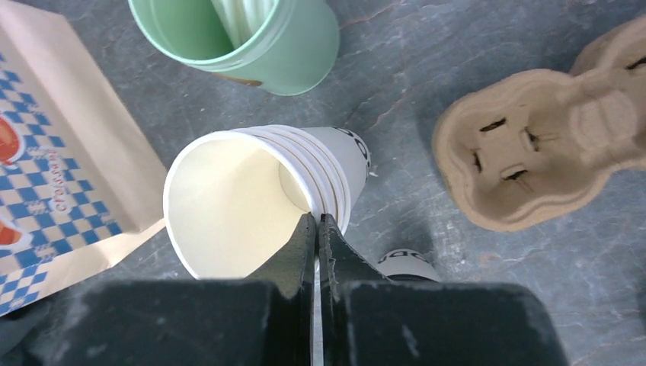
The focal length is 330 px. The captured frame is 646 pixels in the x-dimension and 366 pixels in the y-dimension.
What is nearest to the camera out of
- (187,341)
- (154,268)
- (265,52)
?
(187,341)

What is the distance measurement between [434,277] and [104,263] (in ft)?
1.286

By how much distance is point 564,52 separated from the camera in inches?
11.22

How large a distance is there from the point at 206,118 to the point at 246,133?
24.9 cm

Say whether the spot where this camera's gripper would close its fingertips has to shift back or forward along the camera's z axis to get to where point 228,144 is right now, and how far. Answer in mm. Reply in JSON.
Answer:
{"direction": "forward", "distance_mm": 20}

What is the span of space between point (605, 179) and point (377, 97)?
0.191 meters

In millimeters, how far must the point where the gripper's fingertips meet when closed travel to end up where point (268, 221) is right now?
82

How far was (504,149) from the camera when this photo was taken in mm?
273

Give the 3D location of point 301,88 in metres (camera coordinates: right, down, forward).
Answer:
(-0.019, -0.093, 0.320)

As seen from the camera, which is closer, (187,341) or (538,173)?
(187,341)

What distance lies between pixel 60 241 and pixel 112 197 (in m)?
0.068

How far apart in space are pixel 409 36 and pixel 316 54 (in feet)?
0.334

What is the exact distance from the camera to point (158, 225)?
39.3 cm

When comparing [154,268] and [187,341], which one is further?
[154,268]

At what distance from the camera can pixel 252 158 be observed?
0.207m

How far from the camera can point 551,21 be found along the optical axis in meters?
0.284

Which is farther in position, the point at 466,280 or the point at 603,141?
the point at 466,280

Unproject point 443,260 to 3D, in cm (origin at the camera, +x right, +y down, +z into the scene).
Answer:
(12.4, 7.7, 33.2)

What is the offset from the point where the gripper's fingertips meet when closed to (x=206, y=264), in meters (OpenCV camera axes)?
(-0.061, 0.027, 0.028)

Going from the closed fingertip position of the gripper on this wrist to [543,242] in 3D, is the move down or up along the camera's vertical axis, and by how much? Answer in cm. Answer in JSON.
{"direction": "down", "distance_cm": 3.9}

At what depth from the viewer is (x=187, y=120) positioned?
375 mm

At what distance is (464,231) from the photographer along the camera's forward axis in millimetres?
324

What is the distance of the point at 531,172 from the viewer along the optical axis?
268mm

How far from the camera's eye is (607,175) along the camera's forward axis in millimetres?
223

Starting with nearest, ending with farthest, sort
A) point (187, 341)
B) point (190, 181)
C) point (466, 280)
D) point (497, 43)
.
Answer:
point (187, 341) → point (190, 181) → point (497, 43) → point (466, 280)

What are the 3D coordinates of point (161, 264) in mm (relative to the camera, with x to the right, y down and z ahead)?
(-200, 101, 411)

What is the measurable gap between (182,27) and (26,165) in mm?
174
